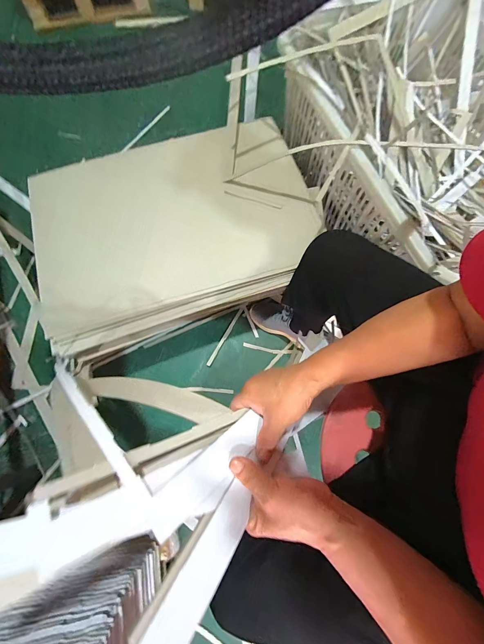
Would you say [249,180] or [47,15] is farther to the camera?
[47,15]

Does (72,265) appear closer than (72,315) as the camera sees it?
No

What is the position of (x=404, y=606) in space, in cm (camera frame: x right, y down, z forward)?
(13.7, 24.0, 24.0)

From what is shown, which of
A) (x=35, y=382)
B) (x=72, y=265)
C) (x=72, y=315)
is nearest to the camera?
(x=72, y=315)

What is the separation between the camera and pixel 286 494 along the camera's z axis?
277mm

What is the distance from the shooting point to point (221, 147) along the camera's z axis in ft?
2.611

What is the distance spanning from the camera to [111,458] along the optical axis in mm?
261

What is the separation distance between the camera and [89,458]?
0.808 m

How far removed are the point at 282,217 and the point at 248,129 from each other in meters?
0.331

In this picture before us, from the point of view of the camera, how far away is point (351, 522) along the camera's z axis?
28.0 cm

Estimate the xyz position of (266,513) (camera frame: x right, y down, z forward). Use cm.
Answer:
(2.4, 18.6, 27.6)

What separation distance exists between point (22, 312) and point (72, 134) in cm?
76.8

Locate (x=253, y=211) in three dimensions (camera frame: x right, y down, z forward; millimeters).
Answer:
(31, -309, 790)

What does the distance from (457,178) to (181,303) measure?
915mm

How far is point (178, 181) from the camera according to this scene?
78.4cm

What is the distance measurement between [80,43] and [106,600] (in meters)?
2.083

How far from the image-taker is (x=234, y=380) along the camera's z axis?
0.912 m

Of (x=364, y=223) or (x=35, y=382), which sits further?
(x=35, y=382)

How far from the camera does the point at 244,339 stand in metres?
0.928

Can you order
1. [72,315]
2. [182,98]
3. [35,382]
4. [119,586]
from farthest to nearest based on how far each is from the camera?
1. [182,98]
2. [35,382]
3. [72,315]
4. [119,586]

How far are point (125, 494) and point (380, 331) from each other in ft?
0.965

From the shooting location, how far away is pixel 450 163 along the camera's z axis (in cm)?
87.6

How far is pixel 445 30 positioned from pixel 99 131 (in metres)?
1.282
